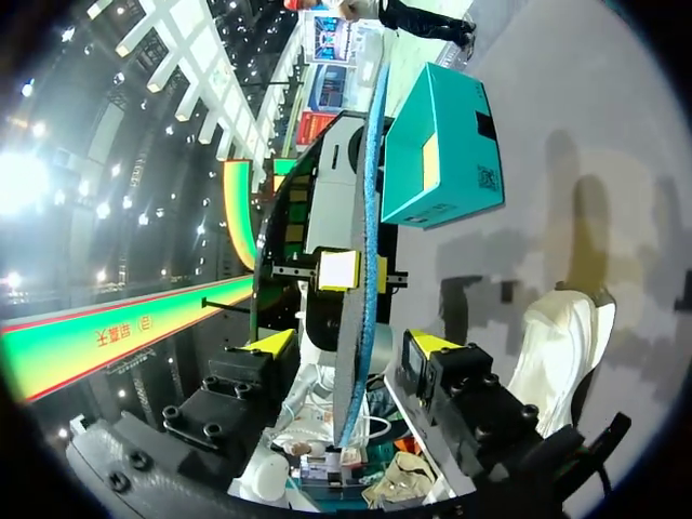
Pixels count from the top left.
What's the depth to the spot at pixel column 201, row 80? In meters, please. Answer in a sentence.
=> The spot at pixel column 201, row 80 has a depth from the camera of 3.88 m.
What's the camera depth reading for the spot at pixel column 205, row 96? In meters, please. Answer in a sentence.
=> The distance from the camera to the spot at pixel column 205, row 96 is 4.43 m.
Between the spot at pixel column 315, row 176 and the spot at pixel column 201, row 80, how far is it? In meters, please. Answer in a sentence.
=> The real-world distance between the spot at pixel column 201, row 80 and the spot at pixel column 315, row 176 is approximately 5.27 m.
